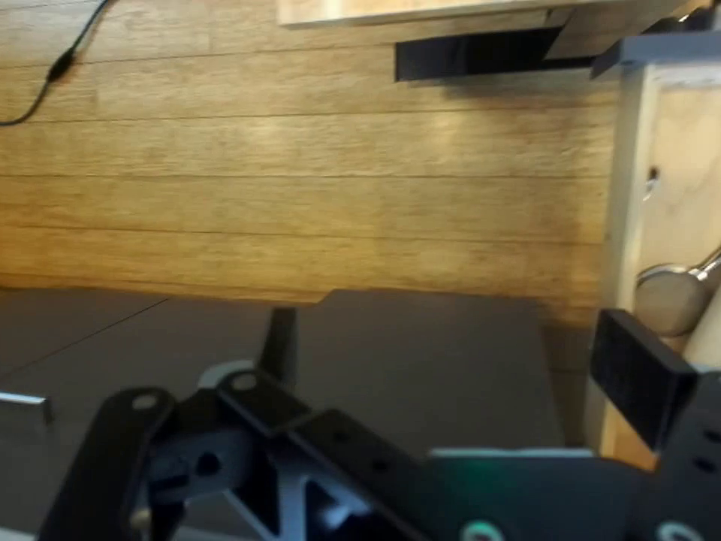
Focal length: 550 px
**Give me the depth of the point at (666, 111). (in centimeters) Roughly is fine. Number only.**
54

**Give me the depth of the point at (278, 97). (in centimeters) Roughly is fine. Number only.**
124

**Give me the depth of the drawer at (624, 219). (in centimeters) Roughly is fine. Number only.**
51

